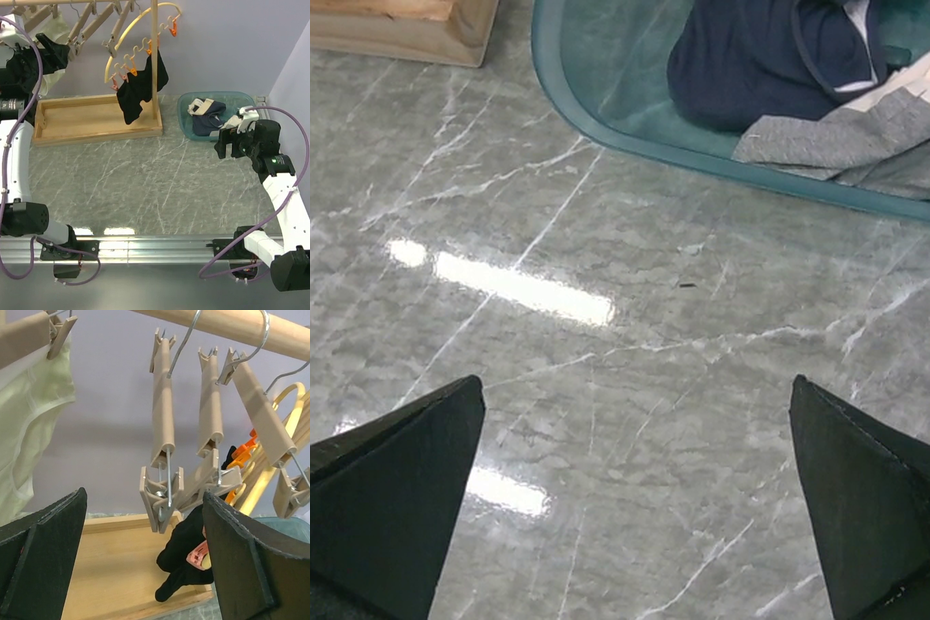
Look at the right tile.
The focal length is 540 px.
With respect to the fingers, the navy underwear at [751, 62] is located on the right.
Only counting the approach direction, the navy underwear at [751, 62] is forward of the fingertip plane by 11.3 in.
